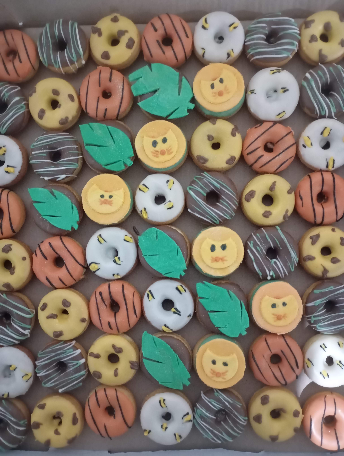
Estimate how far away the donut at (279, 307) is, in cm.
37.6
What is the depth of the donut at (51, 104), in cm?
37.7
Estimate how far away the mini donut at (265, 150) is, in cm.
39.4
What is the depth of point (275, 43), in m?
0.366
